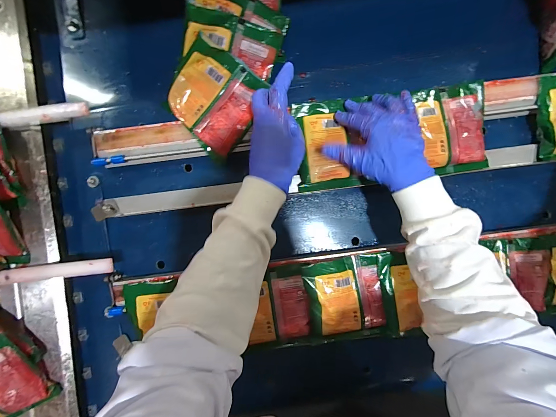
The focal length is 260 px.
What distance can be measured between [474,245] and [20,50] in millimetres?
689

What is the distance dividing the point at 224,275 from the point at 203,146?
0.21m

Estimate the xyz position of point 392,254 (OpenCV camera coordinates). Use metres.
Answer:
(0.175, 0.070, 0.399)

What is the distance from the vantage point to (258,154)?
1.117ft

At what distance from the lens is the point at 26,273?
39.6cm

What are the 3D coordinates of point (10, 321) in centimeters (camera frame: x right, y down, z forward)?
(-40.0, 16.9, 39.0)

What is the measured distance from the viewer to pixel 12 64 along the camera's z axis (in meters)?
0.40

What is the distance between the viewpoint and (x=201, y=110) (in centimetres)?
39.6

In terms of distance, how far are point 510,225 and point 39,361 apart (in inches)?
30.26

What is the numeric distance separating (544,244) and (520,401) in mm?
300

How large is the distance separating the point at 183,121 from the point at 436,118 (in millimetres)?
384

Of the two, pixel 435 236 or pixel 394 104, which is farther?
pixel 394 104

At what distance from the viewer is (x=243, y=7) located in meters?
0.37

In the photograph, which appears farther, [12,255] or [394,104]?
[12,255]

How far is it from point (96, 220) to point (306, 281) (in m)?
0.35

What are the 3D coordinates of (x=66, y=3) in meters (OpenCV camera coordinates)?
(-0.343, -0.331, 0.423)

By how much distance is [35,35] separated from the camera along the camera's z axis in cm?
40.8

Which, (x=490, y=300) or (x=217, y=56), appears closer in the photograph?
(x=490, y=300)

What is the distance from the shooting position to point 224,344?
0.28 meters

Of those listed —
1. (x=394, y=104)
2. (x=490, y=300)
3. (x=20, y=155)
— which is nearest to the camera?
(x=490, y=300)

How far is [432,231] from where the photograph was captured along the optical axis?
29.7 cm

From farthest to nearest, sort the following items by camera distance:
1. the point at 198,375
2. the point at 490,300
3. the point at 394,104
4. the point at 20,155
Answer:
the point at 20,155 → the point at 394,104 → the point at 490,300 → the point at 198,375

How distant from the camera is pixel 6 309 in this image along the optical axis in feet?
1.27
